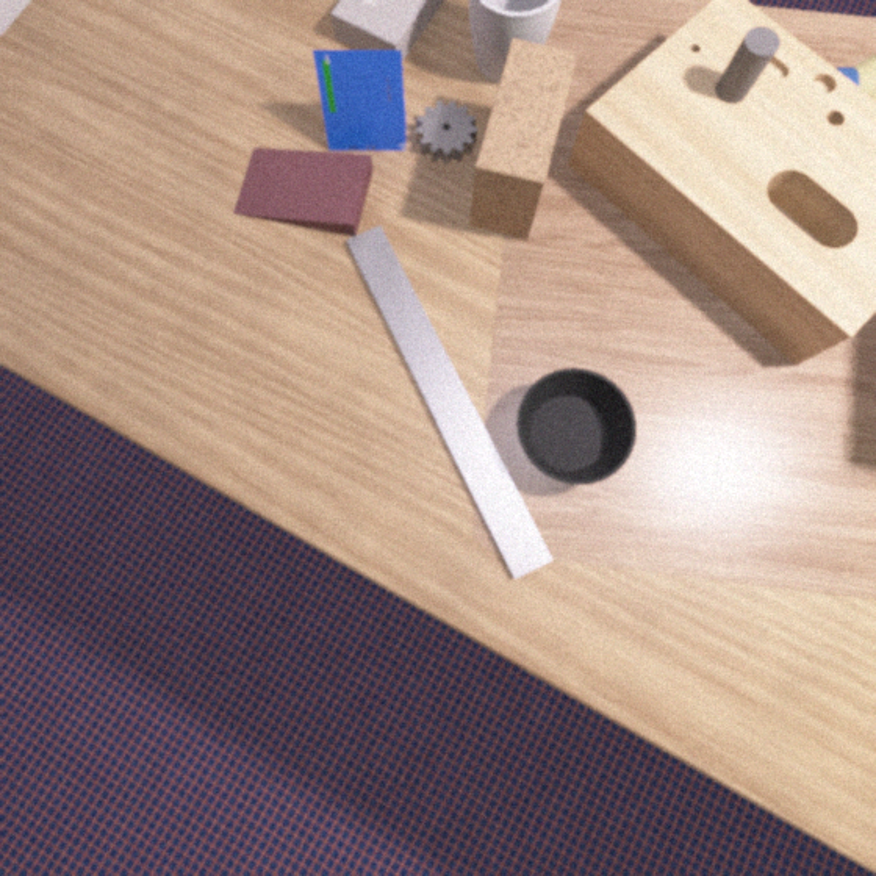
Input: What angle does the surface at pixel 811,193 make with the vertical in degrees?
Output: 0°
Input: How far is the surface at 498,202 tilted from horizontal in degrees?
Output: 90°
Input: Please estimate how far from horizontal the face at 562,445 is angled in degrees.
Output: 0°
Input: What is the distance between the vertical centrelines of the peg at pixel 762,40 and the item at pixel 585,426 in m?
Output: 0.241 m
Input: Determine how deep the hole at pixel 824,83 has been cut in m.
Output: 0.006 m
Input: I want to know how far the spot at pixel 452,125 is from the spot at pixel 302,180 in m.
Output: 0.115 m
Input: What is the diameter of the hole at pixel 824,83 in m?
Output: 0.015 m
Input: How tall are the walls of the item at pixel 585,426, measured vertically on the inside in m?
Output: 0.022 m
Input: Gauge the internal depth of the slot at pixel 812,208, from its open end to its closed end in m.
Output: 0.031 m
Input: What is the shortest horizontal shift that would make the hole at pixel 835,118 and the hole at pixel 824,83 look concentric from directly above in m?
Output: 0.027 m
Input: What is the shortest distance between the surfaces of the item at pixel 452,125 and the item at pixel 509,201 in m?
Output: 0.012 m
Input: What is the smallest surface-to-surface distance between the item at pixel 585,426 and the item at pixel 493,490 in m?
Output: 0.018 m
